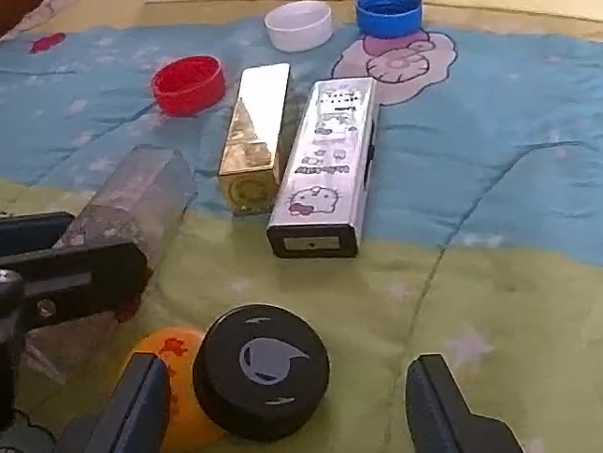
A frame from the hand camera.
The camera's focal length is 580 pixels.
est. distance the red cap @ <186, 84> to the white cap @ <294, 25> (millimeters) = 60
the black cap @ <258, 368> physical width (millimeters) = 28
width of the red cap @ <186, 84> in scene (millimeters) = 29
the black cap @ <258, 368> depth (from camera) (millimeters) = 121
